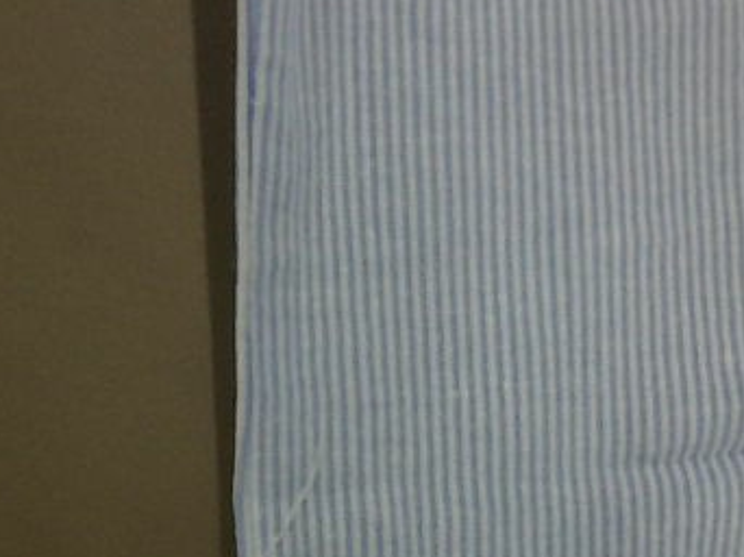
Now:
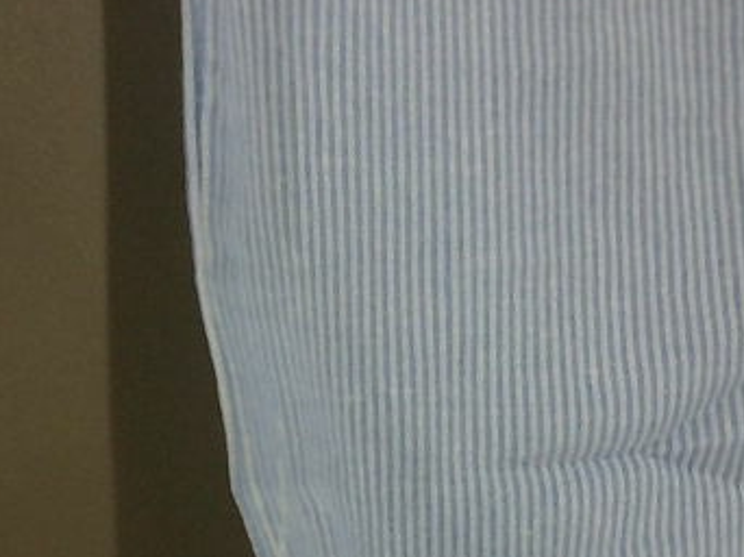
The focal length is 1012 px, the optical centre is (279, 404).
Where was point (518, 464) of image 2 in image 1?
[648, 462]
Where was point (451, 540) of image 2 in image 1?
[575, 548]
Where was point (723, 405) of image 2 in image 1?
out of view
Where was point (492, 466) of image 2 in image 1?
[619, 466]
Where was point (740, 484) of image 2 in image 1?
out of view
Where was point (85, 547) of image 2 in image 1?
out of view
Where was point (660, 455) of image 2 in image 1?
out of view
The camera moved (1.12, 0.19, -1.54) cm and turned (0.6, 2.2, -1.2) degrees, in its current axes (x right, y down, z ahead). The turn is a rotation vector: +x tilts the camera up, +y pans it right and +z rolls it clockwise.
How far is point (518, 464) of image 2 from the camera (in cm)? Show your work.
Match in image 1: (648, 462)
Lens distortion: small
With the camera's turn undone = (648, 462) rotated by (-0.6, -2.2, 1.2) degrees = (603, 479)
Disparity in x = 603 - 518 = 85 px
Pixels from centre = 603 - 279 = 324 px
Depth = (focal length * move right - pixels from centre * move ahead) / disparity = (1012 * 1.12 - 324 * (-1.54)) / 85 = (1133.44 - (-498.96)) / 85 = 1632.4 / 85 = 19.2 cm
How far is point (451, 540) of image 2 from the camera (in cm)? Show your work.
Match in image 1: (575, 548)
Lens distortion: small
With the camera's turn undone = (575, 548) rotated by (-0.6, -2.2, 1.2) degrees = (531, 563)
Disparity in x = 531 - 451 = 80 px
Pixels from centre = 531 - 279 = 252 px
Depth = (focal length * move right - pixels from centre * move ahead) / disparity = (1012 * 1.12 - 252 * (-1.54)) / 80 = (1133.44 - (-388.08)) / 80 = 1521.52 / 80 = 19.0 cm
